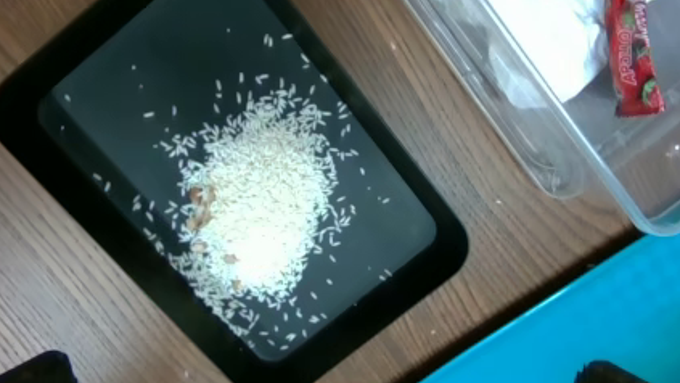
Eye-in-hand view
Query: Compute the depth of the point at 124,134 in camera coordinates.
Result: 350mm
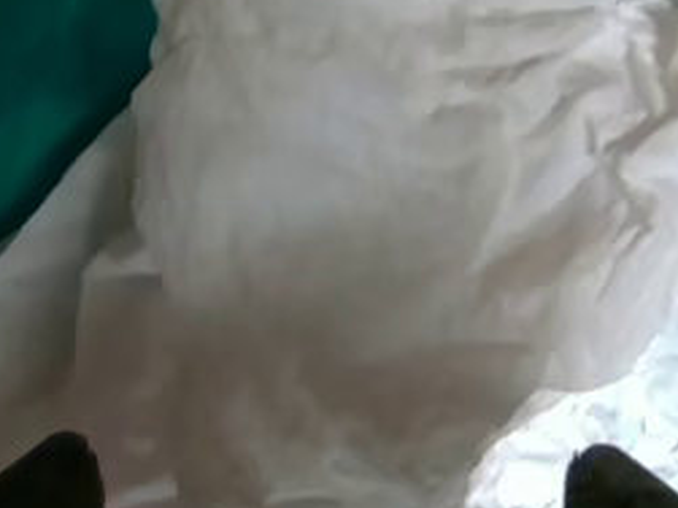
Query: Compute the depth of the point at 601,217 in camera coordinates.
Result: 99mm
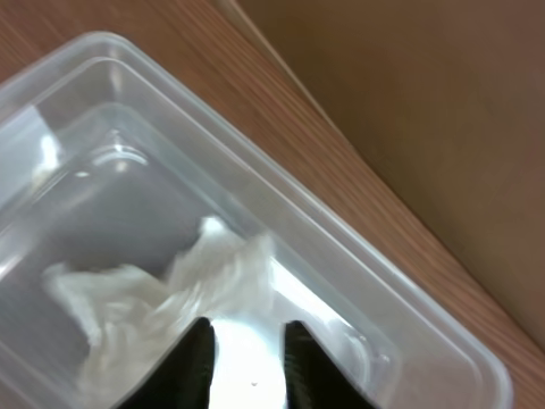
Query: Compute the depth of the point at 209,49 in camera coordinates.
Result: 336mm
